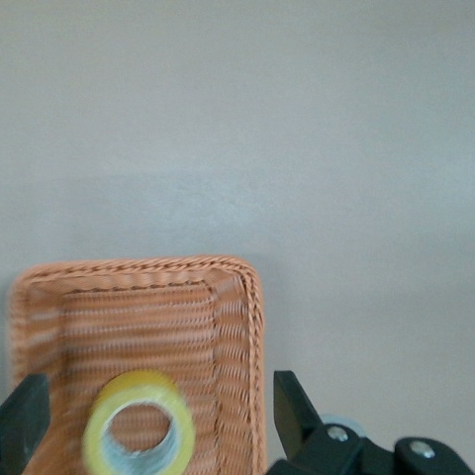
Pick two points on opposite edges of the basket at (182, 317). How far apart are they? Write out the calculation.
Actual size ≈ 24.1 cm
Opposite edges: (12, 369), (263, 364)
Apparent size = sqrt((263 - 12)^2 + (369 - 364)^2) = 251 px
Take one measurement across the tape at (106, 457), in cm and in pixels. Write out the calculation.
Actual size ≈ 10.5 cm
Opposite edges: (88, 422), (192, 422)
Apparent size = 192 - 88 = 104 px
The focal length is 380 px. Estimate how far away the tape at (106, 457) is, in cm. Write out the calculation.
Depth = focal length * actual size / apparent size = 380 * 10.5 / 104 = 38.4 cm
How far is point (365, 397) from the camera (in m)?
0.464
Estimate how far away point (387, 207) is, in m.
0.470
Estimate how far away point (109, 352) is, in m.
0.421
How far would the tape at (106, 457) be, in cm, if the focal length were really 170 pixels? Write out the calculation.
Depth = focal length * actual size / apparent size = 170 * 10.5 / 104 = 17.2 cm
